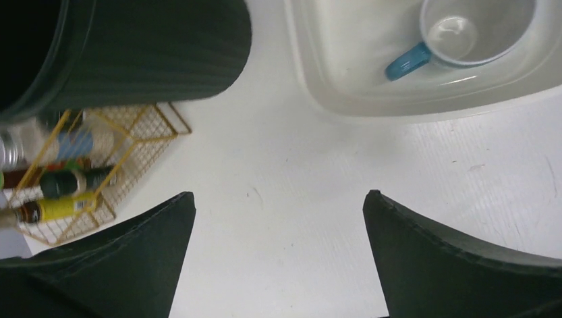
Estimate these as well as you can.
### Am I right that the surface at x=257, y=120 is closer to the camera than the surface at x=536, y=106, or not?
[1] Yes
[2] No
2

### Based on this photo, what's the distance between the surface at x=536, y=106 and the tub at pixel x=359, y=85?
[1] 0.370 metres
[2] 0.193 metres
2

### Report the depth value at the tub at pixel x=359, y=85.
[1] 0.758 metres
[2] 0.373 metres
2

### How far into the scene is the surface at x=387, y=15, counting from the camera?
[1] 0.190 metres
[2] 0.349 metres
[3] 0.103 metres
2

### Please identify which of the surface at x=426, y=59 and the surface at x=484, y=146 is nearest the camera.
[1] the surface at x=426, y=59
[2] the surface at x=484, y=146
1

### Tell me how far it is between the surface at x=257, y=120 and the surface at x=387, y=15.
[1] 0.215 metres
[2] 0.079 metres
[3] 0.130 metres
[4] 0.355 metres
1

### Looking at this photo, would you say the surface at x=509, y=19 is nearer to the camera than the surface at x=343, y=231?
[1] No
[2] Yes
2

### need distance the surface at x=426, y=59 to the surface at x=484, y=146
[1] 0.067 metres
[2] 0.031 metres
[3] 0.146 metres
3

